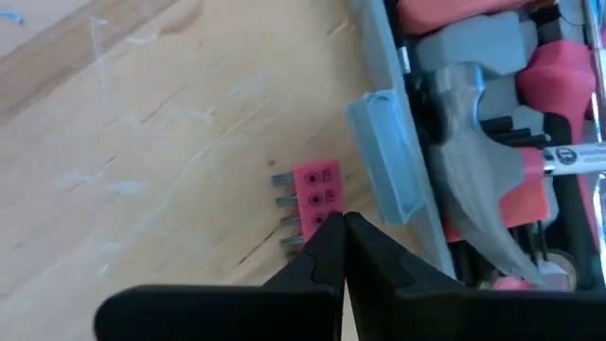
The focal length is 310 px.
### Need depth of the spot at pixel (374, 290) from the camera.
It's roughly 6.6 centimeters from the lens.

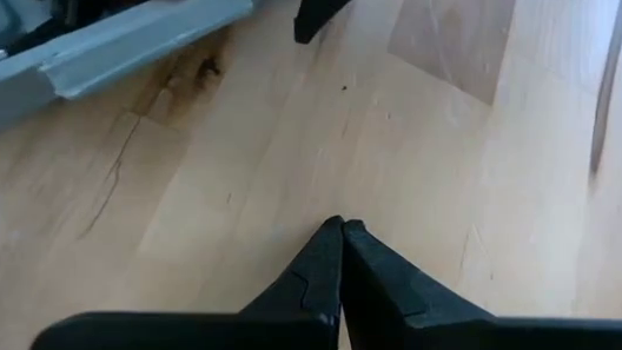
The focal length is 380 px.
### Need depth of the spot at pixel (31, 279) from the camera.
It's roughly 8.5 centimeters from the lens.

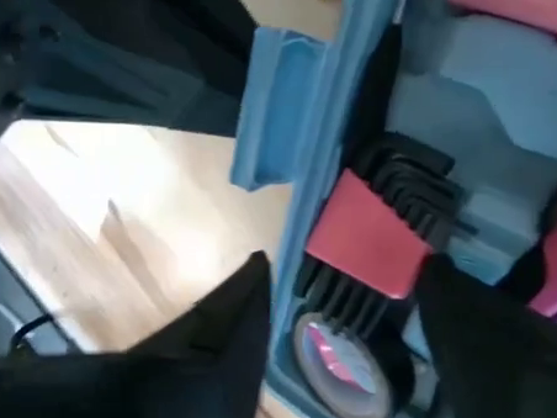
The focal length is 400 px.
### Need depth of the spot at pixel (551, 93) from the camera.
It's roughly 7.8 centimeters from the lens.

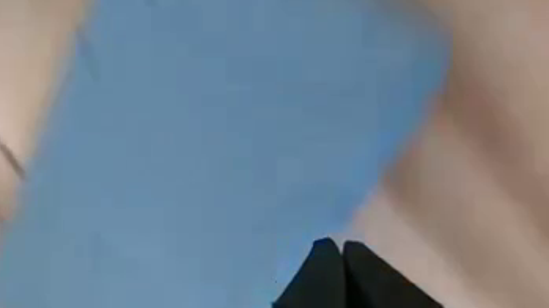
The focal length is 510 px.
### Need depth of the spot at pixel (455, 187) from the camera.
It's roughly 20.5 centimeters from the lens.

